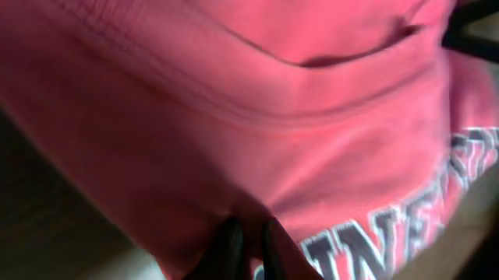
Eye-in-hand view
How far apart sideways are the gripper tips and the T-shirt at (233, 117), and in what direction (cm)? 0.7 cm left
From the tips of the fingers, how far forward along the approach axis is the T-shirt at (233, 117) (cm)? 2.9 cm
